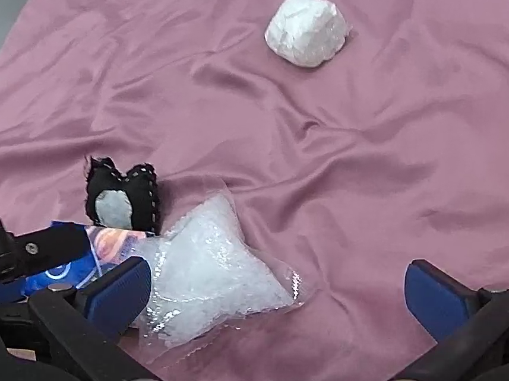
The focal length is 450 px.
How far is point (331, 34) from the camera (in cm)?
24.6
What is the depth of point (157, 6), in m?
0.359
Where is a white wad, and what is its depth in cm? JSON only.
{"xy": [307, 29], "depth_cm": 24.1}
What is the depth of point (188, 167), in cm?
26.0
